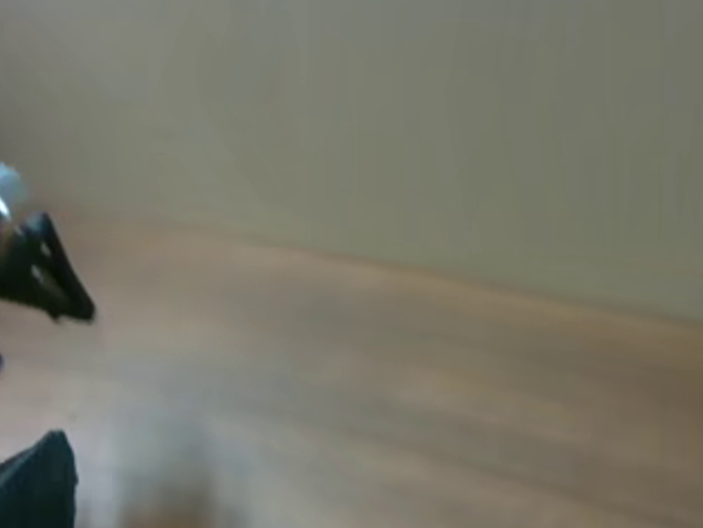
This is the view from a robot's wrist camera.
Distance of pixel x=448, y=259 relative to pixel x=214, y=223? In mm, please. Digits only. 306
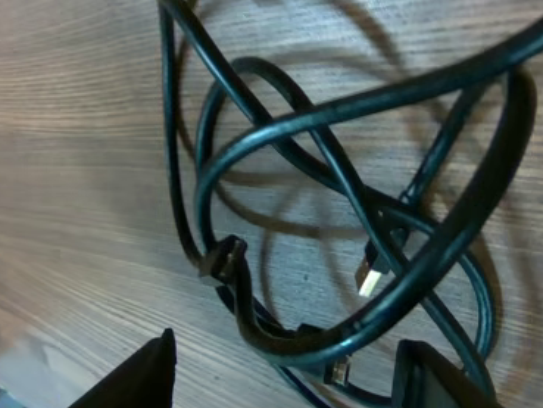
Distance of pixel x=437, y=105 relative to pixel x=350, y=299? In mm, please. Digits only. 92
